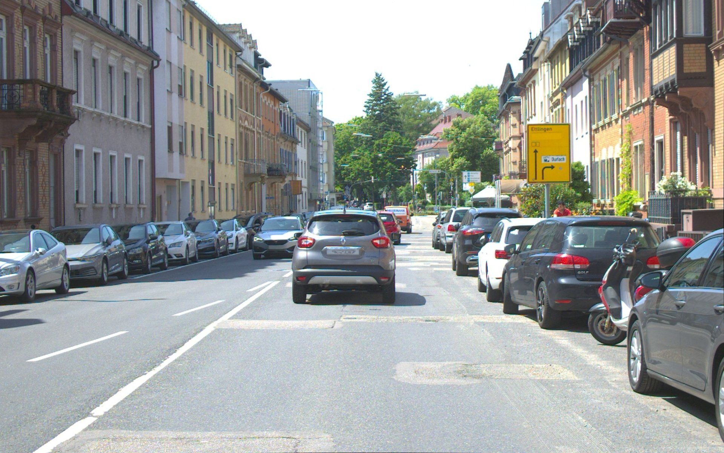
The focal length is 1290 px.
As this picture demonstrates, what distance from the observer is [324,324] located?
753 inches

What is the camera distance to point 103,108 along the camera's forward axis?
45.3m

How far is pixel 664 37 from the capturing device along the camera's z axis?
35190 millimetres

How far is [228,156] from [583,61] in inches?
811

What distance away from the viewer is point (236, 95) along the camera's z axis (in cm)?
7671

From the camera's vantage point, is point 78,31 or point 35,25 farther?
point 78,31

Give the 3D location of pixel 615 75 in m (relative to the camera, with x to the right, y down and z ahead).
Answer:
(10.45, -5.93, 52.73)

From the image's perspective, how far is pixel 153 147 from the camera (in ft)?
175

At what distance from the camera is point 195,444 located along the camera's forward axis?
8978mm

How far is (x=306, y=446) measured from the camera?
345 inches

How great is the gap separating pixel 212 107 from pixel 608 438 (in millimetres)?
59555

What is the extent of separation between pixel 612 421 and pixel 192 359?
225 inches

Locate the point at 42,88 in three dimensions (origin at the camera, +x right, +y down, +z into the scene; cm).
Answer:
(-868, -363, 3536)

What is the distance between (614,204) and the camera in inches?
2073

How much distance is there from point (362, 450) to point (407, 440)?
64 cm

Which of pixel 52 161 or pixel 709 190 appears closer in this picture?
pixel 709 190

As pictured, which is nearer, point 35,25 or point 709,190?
point 709,190

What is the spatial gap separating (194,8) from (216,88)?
9561 millimetres

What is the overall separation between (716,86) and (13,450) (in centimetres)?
2597

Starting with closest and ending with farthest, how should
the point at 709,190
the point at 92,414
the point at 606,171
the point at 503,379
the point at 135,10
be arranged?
1. the point at 92,414
2. the point at 503,379
3. the point at 709,190
4. the point at 135,10
5. the point at 606,171

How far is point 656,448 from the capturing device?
8881 millimetres

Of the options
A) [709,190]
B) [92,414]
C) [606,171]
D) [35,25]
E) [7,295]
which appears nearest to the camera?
[92,414]

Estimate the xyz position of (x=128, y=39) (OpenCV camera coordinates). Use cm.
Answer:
(-865, -677, 4829)
